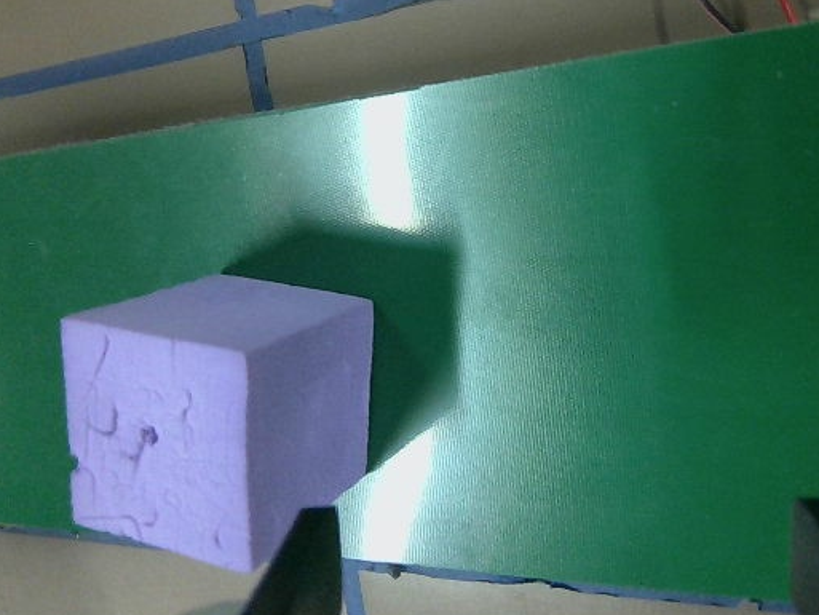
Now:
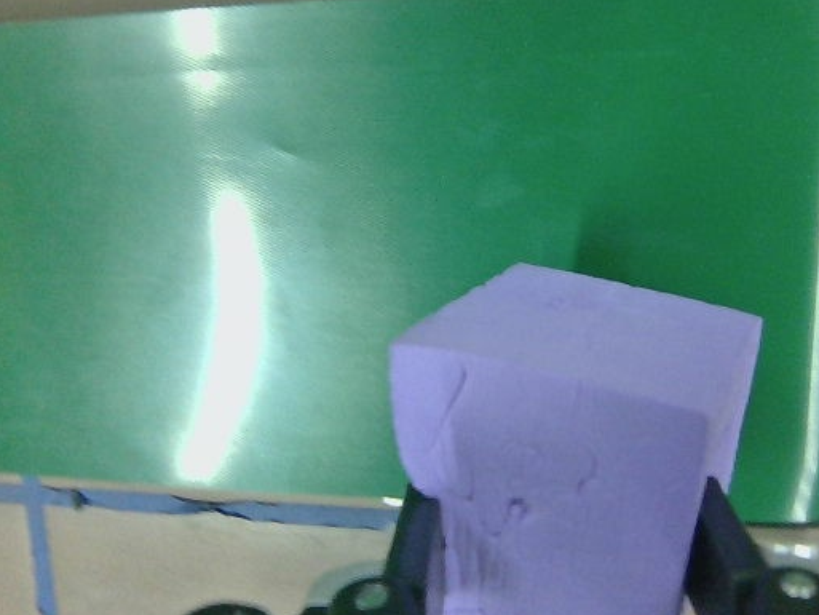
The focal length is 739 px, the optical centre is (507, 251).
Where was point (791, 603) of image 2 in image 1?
on the gripper
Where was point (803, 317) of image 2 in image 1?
out of view
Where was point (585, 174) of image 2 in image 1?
out of view
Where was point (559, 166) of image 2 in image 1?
out of view
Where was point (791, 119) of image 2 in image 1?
out of view
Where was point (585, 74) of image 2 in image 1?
out of view
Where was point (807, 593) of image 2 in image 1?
on the gripper
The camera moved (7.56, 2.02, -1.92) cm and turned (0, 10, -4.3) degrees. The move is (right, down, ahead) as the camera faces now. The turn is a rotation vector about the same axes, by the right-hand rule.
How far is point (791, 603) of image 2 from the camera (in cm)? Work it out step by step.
Match in image 1: it moves with the camera, so can't triangulate
Estimated depth ≈ 10.7 cm
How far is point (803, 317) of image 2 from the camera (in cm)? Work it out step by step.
Match in image 1: out of view, so can't triangulate
Estimated depth ≈ 19.6 cm
